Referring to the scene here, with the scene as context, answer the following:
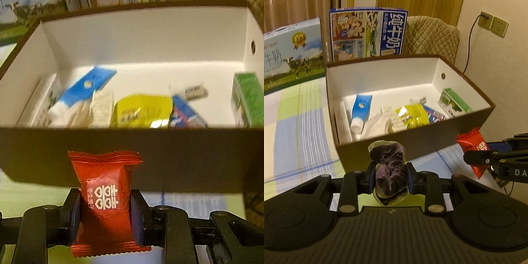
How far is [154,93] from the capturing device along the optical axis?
40.6cm

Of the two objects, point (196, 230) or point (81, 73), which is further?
point (81, 73)

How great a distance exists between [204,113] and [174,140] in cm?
16.7

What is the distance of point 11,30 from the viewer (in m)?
0.56

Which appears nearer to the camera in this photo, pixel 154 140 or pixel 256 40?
pixel 154 140

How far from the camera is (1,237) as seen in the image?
7.8cm

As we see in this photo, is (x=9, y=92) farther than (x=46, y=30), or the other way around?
(x=46, y=30)

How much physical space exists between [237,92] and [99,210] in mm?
260

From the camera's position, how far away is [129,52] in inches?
17.22

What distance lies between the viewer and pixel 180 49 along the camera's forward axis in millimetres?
421

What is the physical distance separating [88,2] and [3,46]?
24.2 cm

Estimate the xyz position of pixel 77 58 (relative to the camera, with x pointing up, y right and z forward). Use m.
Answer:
(0.133, -0.097, 0.459)

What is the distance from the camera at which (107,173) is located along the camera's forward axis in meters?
0.14

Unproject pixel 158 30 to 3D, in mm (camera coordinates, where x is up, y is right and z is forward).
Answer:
(159, 44, 398)

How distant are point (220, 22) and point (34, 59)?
0.30 metres

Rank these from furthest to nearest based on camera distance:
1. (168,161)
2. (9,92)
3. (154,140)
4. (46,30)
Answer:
(46,30) → (9,92) → (168,161) → (154,140)

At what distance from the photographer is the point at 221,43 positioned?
1.313 ft

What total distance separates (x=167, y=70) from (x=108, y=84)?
0.10 m

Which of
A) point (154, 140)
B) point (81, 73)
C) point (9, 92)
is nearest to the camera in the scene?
point (154, 140)

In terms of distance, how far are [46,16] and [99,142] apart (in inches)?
11.12

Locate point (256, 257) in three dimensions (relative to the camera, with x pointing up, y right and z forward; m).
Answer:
(-0.034, 0.035, 0.061)

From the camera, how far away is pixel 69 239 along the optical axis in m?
0.09

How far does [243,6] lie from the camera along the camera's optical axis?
1.123ft
